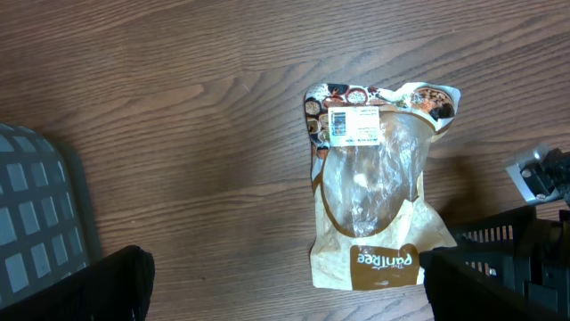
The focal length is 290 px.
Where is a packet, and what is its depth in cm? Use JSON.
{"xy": [375, 126], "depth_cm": 27.9}
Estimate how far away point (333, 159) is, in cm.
29.9
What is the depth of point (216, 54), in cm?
31.5
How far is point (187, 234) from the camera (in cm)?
33.1
